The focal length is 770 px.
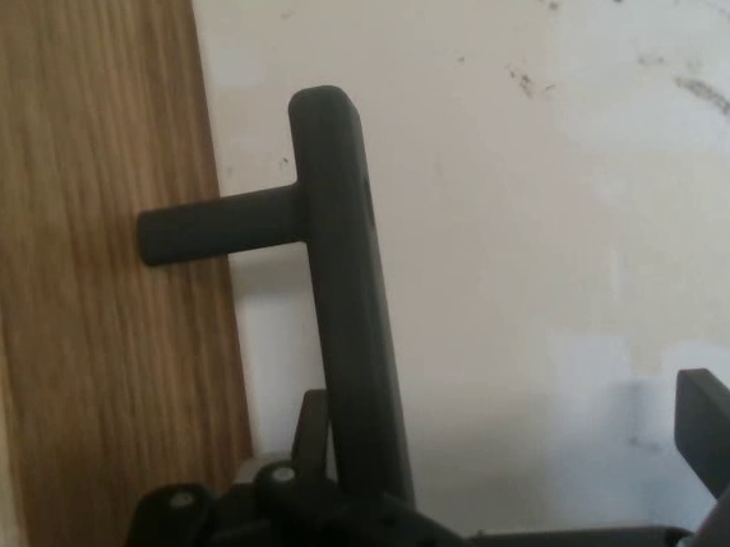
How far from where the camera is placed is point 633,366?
0.224 metres

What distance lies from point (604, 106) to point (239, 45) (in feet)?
0.388

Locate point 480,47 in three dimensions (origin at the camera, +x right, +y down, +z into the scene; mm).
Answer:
(35, -69, 238)

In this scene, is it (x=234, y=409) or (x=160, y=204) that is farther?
(x=234, y=409)

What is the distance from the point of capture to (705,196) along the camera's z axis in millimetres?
221

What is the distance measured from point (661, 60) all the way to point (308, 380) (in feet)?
0.470

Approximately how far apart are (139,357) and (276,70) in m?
0.111

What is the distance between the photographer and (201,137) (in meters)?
0.250

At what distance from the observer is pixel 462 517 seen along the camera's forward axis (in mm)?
234

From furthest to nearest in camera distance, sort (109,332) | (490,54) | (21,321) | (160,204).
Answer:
1. (490,54)
2. (160,204)
3. (109,332)
4. (21,321)

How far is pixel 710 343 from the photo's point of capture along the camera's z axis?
219 mm

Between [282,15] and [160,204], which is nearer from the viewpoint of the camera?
[160,204]

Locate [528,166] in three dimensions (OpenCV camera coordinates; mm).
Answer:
(49, -32, 233)

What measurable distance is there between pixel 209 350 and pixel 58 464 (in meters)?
0.080

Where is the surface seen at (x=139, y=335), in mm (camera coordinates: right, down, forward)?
(-55, 15, 191)

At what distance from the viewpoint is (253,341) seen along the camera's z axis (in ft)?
0.828

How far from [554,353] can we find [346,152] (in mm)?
93

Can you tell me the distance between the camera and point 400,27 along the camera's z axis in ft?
0.799

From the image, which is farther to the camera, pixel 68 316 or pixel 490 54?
pixel 490 54

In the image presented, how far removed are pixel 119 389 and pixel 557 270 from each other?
12.8 centimetres

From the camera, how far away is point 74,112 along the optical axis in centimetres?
17.9

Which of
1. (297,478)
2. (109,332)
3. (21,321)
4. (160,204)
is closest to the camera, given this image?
(297,478)

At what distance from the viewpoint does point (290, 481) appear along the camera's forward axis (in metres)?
0.126
